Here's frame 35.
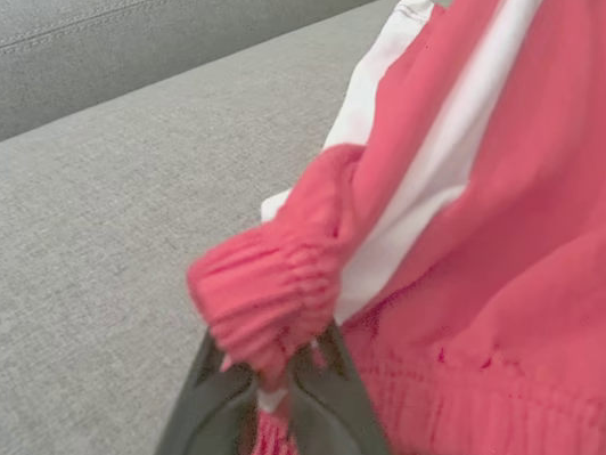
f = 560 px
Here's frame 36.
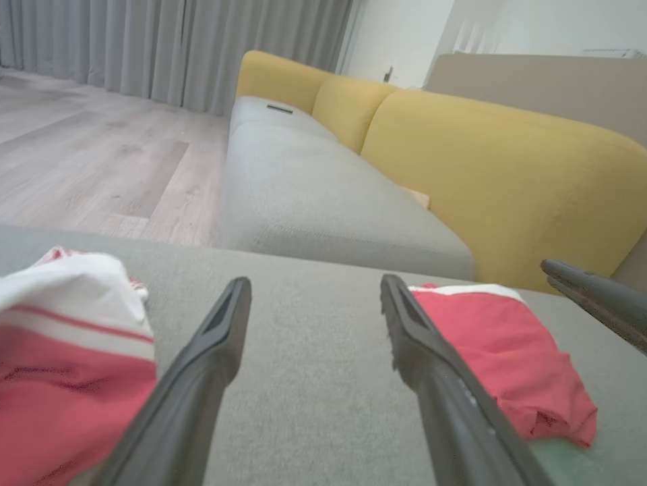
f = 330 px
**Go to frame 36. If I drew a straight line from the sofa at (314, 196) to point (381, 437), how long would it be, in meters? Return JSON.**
{"result_m": 0.568}

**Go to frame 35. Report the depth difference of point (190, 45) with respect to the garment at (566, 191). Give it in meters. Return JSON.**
{"result_m": 0.324}

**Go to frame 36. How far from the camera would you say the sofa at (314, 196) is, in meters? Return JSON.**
{"result_m": 0.734}

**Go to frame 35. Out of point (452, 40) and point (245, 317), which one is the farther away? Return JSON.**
{"result": "point (452, 40)"}

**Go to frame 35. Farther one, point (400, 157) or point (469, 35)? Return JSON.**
{"result": "point (469, 35)"}

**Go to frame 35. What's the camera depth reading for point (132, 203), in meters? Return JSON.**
{"result_m": 0.207}

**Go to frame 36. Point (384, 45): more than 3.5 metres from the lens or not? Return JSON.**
{"result": false}

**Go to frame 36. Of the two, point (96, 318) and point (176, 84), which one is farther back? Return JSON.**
{"result": "point (176, 84)"}

